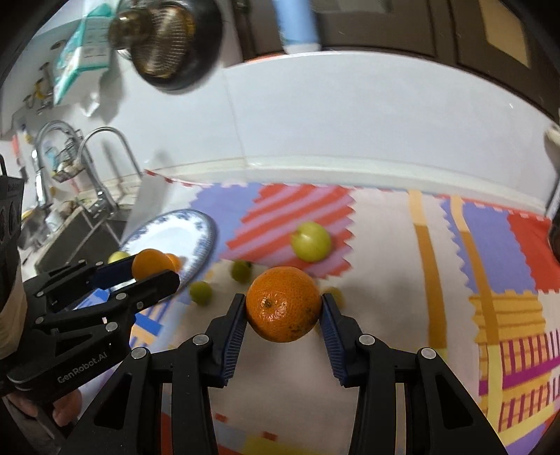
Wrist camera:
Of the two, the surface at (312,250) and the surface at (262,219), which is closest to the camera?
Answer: surface at (312,250)
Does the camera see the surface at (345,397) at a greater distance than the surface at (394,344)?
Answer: No
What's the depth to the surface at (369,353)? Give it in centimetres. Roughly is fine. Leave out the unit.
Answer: 7
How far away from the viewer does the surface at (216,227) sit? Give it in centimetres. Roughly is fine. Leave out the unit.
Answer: 35
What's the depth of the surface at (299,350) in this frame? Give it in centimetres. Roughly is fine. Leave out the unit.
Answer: 19
